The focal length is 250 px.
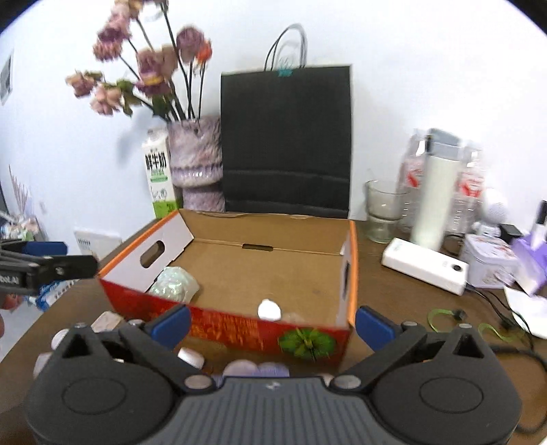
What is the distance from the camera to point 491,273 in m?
0.308

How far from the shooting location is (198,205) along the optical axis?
0.554 m

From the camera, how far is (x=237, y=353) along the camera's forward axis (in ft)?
0.890

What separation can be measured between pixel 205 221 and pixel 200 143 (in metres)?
0.163

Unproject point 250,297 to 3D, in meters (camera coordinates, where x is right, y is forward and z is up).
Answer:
(-0.034, 0.358, -0.072)

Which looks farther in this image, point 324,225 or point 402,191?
point 402,191

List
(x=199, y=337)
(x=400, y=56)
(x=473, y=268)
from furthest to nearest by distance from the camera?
1. (x=400, y=56)
2. (x=473, y=268)
3. (x=199, y=337)

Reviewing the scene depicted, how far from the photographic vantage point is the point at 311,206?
18.68 inches

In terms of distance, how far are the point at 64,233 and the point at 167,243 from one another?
1.173m

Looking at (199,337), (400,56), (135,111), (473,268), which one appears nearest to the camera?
(199,337)

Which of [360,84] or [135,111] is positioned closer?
[360,84]

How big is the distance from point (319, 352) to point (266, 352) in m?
0.060

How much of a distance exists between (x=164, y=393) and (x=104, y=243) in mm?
1140

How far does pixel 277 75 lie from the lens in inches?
15.02

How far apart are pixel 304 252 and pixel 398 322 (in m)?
0.206

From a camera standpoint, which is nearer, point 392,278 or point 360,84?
point 392,278

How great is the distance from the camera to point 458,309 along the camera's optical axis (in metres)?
0.296

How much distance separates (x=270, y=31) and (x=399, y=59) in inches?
10.92

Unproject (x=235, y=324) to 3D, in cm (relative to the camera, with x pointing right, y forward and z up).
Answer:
(-3.8, 24.4, -7.7)

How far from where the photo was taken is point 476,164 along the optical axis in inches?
15.01

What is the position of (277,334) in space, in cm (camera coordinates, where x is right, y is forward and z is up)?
(0.4, 23.6, -8.4)

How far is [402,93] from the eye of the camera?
400 millimetres

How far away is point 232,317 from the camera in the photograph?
0.781 feet
